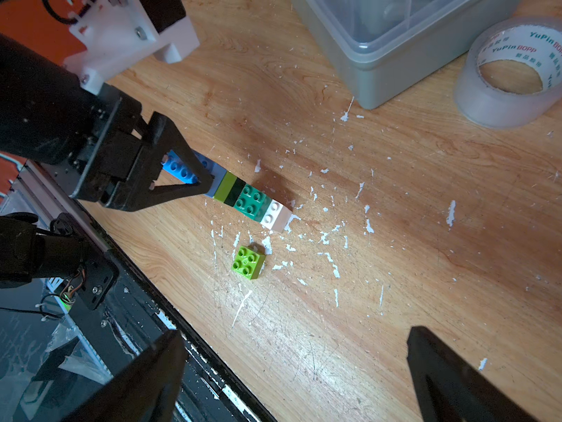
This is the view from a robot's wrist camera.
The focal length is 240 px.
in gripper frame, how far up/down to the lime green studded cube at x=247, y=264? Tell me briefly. Go 11.2 centimetres down.
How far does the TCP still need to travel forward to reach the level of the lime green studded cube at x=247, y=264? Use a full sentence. For the fingertips to be even with the lime green studded cube at x=247, y=264, the arm must advance 17.9 centimetres.
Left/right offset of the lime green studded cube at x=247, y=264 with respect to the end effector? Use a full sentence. In the left-right direction, the lime green studded cube at x=247, y=264 is displaced from the claw by 6.4 centimetres left.
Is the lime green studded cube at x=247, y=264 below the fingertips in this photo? No.
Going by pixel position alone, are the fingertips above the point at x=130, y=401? Yes.
